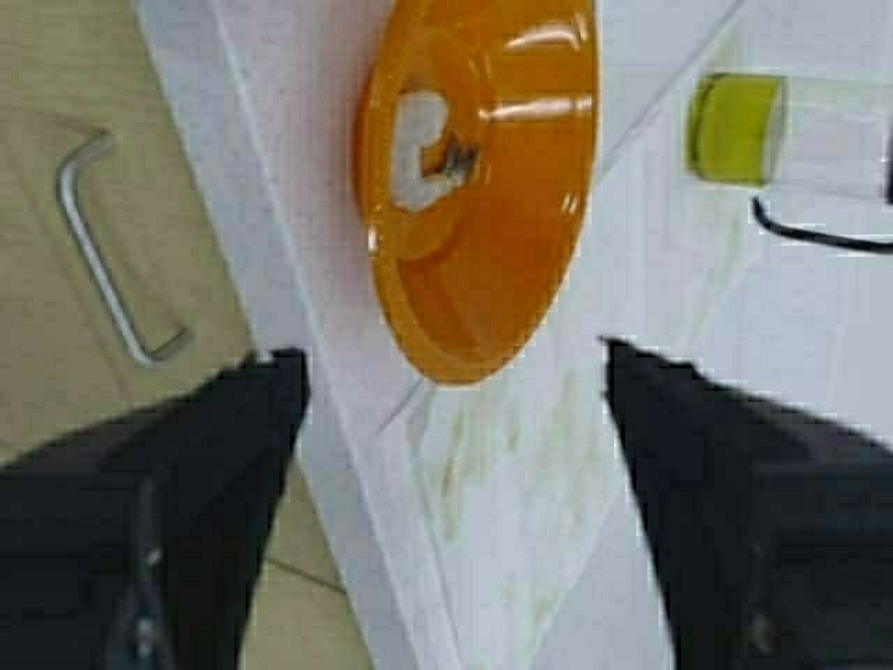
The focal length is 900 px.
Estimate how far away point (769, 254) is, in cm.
94.0
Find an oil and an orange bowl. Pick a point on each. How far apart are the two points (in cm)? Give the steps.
Oil: pixel (740, 130), depth: about 64.1 cm
Orange bowl: pixel (482, 208), depth: about 40.7 cm
Gap in the image plane: about 20.1 cm
Depth gap = 64.1 - 40.7 = 23.4 cm
Distance = sqrt(gap in the image plane^2 + depth gap^2) = sqrt(20.1^2 + 23.4^2) = 30.8 cm
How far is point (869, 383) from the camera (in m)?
0.96
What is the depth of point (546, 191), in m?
0.41
